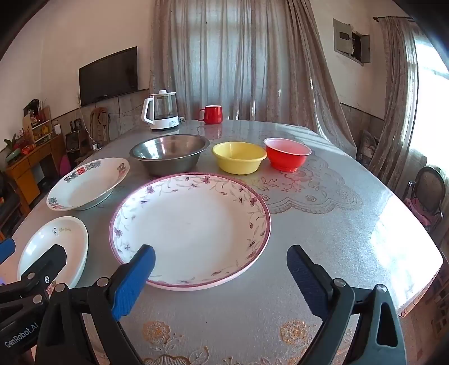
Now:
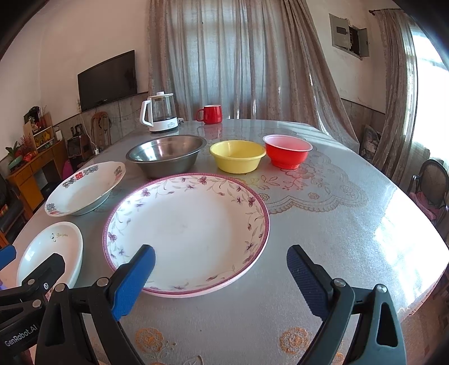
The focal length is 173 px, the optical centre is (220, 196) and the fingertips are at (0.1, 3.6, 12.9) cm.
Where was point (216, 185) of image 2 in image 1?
[219, 185]
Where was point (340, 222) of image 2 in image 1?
[335, 224]
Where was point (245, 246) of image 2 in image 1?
[247, 243]
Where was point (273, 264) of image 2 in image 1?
[274, 261]
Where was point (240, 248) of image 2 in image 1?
[242, 245]
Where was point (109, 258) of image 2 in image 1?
[116, 252]
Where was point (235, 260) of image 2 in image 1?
[238, 256]
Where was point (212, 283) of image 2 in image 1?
[217, 277]
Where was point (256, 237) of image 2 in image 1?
[258, 235]
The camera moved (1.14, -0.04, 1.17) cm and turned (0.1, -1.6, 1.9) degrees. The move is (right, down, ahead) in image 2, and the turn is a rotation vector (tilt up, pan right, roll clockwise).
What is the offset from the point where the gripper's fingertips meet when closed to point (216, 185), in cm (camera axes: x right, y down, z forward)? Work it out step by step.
In image 1: (219, 185)
Lens distortion: small
Without the rotation = (219, 185) rotated by (-0.1, 1.6, -1.9) degrees = (223, 185)
Disparity in x = 223 - 216 = 7 px, too small to triangulate
Depth by eye ≈ 27.4 cm
Right of the camera = (x - centre x) · depth / focal length = (216 - 220) · 27.4 / 173 = -0.6 cm
Down from the camera = (y - centre y) · depth / focal length = (185 - 196) · 27.4 / 173 = -1.7 cm
Offset = (right, down, depth) - fingertips = (-0.6, -1.7, 27.4) - (0.1, 3.6, 12.9) = (-0.7, -5.3, 14.5) cm
Would the fingertips close on that exact spot? no
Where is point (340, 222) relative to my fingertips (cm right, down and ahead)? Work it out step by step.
In image 1: (335, 224)
Lens distortion: too large to triangulate
Depth by eye ≈ 21.3 cm
Right of the camera ≈ 18.1 cm
Down from the camera ≈ 3.9 cm
Offset = (right, down, depth) - fingertips = (18.1, 3.9, 21.3) - (0.1, 3.6, 12.9) = (18.0, 0.3, 8.4) cm
Would the fingertips close on that exact spot? no
